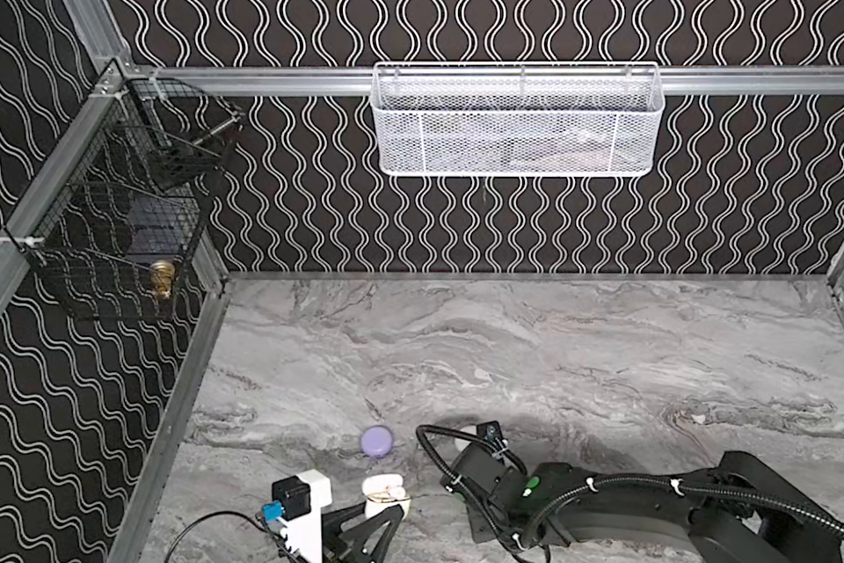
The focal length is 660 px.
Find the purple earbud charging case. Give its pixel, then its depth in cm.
(377, 442), 100.4 cm
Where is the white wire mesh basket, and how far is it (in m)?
(475, 120), 1.038 m
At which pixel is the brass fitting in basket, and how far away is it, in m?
(162, 271), 0.831 m
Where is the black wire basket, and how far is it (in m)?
(116, 229), 0.958 m
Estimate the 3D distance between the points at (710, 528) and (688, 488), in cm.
5.3
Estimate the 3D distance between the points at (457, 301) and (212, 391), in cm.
44.1
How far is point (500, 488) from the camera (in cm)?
73.1
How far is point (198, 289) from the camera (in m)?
1.231
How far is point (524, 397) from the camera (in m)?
1.067
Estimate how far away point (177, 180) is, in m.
0.940
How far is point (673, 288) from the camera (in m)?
1.217
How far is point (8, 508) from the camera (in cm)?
74.4
